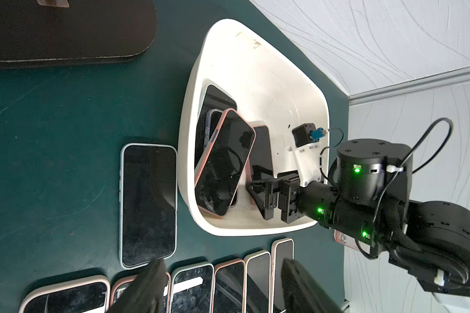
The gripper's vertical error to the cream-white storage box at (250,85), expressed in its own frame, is 44 mm up.
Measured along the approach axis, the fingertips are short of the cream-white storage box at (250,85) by 340 mm.
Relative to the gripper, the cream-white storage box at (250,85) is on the right.
